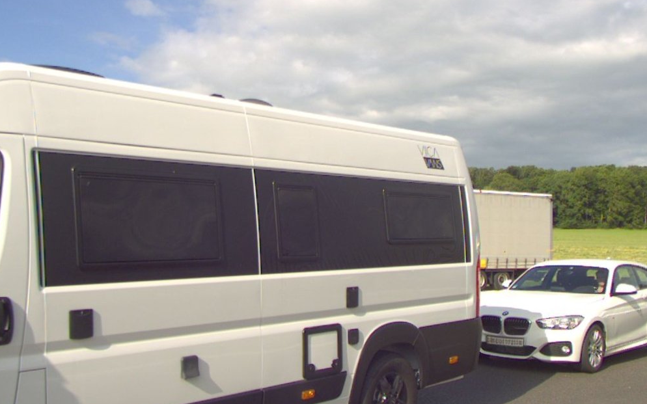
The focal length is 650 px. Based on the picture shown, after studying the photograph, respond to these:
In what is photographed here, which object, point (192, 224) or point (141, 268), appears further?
point (192, 224)

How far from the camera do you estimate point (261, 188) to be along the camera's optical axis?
415cm

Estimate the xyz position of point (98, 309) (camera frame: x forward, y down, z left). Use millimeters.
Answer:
(3226, 536, 1167)

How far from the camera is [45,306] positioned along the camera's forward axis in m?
3.02

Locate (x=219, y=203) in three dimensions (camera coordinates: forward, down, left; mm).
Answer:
(3797, 6, 616)

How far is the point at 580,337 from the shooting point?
825cm

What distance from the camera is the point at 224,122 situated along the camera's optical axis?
4050mm

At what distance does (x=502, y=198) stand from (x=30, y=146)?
2640 cm

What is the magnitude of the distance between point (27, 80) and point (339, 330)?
2.56m

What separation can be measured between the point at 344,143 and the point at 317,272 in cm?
98

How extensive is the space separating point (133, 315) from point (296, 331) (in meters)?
1.23

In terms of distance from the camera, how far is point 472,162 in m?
6.12

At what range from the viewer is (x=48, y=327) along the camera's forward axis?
3.03 meters

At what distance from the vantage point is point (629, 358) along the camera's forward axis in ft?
31.3

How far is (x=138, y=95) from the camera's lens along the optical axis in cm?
362

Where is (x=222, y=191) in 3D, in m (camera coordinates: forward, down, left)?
(3.93, -0.06, 0.62)

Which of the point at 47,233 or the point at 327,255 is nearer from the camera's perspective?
the point at 47,233

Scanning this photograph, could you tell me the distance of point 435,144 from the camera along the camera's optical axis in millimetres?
5709

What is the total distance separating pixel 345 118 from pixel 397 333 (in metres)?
1.61

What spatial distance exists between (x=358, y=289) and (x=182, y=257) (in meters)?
1.50

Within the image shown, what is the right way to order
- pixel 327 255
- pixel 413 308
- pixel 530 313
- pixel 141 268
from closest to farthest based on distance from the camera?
pixel 141 268
pixel 327 255
pixel 413 308
pixel 530 313

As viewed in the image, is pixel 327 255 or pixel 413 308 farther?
pixel 413 308

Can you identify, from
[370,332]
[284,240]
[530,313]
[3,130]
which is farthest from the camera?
[530,313]
